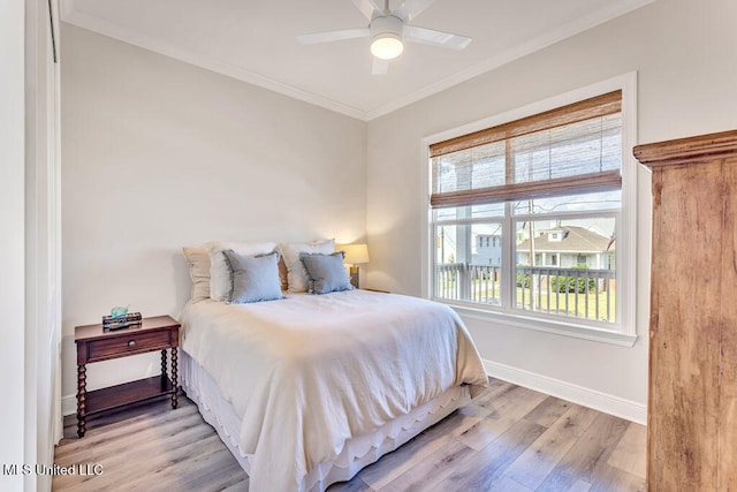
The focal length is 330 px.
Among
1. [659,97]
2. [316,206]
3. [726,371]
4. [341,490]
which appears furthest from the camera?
[316,206]

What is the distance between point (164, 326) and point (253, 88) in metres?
2.36

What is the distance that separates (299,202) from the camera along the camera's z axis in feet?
12.0

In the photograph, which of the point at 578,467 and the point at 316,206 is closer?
the point at 578,467

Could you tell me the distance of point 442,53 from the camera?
9.37 feet

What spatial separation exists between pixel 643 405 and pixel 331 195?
10.8ft

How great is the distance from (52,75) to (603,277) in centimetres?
379

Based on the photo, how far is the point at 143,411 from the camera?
92.1 inches

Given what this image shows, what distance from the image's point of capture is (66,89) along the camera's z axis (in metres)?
2.34

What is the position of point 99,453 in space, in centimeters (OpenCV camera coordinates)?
(-152, 117, 188)

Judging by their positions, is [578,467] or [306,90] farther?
[306,90]

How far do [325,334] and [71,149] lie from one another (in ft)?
7.55

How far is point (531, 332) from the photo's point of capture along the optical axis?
9.16 ft

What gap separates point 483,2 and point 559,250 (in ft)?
6.25

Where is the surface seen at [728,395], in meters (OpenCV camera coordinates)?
(0.58, 0.24, 0.54)

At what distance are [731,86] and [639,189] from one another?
0.68 m

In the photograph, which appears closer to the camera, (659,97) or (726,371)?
(726,371)

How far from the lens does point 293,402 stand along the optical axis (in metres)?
1.42

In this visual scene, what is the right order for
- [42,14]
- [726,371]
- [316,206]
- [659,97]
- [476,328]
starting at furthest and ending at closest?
[316,206] > [476,328] > [659,97] > [42,14] > [726,371]

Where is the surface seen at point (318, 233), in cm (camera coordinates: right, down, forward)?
(-57, -15, 382)

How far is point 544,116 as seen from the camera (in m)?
2.72

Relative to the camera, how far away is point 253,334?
178 cm

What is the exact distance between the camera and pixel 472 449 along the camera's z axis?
194 cm
